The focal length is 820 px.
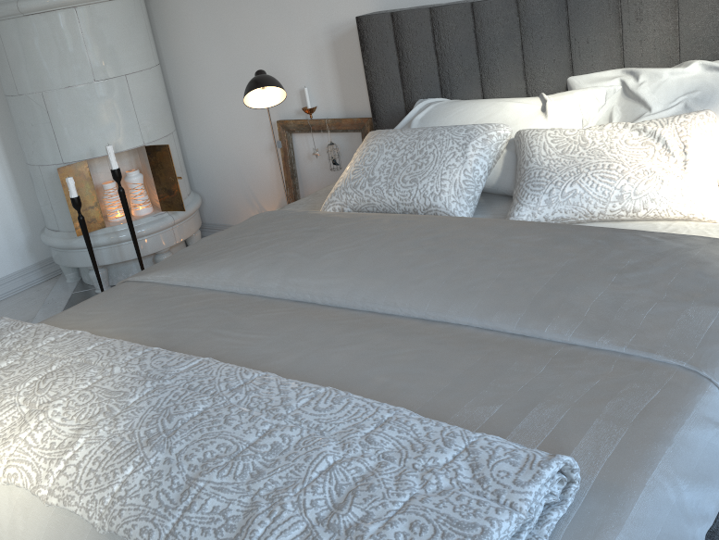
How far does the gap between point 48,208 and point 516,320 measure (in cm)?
281

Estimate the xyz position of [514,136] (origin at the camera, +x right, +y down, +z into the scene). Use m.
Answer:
(0.45, -0.39, 2.38)

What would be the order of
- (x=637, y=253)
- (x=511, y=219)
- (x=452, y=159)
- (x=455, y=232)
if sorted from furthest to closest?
(x=452, y=159) → (x=511, y=219) → (x=455, y=232) → (x=637, y=253)

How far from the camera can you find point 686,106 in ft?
7.29

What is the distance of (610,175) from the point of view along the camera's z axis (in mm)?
2001

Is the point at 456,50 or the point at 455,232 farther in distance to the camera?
the point at 456,50

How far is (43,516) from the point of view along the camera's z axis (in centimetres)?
131

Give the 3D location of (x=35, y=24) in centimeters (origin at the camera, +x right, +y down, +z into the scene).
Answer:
(-134, -101, 336)

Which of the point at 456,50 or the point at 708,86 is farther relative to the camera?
the point at 456,50

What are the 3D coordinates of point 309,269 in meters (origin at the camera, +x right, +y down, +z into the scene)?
(-0.12, 0.00, 1.90)

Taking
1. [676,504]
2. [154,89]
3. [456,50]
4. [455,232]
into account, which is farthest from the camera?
[154,89]

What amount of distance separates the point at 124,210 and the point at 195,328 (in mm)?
1799

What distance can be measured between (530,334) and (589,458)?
1.24ft

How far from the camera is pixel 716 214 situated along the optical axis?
6.28 feet

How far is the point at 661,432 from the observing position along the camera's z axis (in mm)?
1212

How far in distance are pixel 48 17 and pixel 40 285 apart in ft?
4.50

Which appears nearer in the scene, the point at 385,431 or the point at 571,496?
the point at 571,496

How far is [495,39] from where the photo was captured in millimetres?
2730

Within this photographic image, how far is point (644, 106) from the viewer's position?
2337 mm

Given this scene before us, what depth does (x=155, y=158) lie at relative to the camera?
367cm

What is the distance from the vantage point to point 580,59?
2.58 m

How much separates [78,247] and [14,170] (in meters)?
0.67

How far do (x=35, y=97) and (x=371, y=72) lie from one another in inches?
58.4
